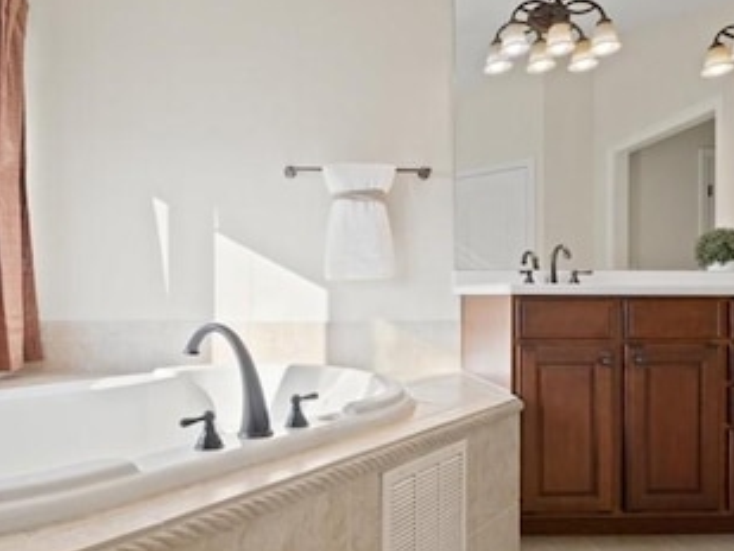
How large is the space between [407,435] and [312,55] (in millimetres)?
1836

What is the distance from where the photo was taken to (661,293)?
2.41m

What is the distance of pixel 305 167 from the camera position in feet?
9.22

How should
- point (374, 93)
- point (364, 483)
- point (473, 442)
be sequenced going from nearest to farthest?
point (364, 483) → point (473, 442) → point (374, 93)

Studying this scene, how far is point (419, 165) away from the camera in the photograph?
2.90 meters

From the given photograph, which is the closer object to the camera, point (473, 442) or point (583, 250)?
point (473, 442)

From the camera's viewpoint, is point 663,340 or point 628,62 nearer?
point 663,340

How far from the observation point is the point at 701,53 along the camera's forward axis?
121 inches

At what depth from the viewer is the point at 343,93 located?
112 inches

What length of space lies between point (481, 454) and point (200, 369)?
1027mm

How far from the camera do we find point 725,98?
10.1ft

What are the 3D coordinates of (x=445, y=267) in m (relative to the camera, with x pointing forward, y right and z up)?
(2.90, 0.32, 0.03)

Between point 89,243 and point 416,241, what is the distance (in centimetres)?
136

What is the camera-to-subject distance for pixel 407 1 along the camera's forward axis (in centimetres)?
291

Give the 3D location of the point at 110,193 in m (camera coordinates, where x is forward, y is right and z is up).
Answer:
(2.67, -1.06, 0.33)

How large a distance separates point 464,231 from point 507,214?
19cm

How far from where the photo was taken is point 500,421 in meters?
2.11

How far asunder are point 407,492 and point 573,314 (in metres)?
1.09

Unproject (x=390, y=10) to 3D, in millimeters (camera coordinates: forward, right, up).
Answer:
(2900, 86, 1107)

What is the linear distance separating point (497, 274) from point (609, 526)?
1.05 metres

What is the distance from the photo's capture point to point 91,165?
8.73ft

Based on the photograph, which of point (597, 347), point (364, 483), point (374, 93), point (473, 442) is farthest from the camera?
point (374, 93)

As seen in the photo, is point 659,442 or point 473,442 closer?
point 473,442
